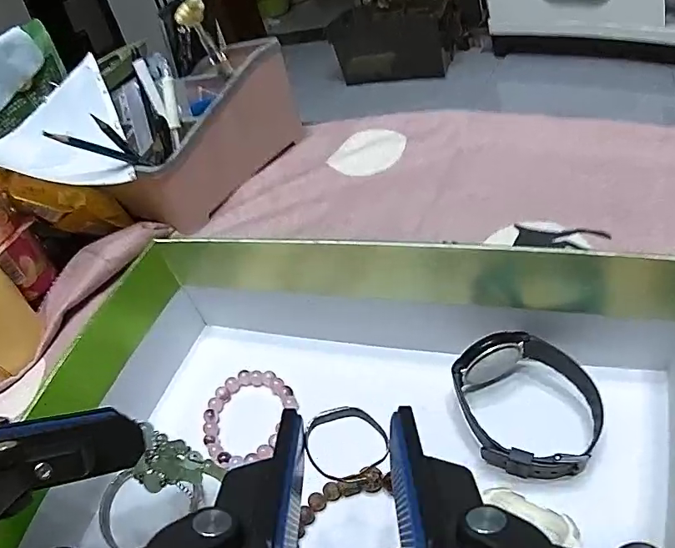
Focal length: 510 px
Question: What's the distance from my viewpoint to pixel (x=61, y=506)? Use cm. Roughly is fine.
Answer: approximately 21 centimetres

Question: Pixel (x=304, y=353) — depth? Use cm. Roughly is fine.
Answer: approximately 28 centimetres

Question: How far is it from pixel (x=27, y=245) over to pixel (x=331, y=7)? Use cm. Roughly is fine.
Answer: approximately 291 centimetres

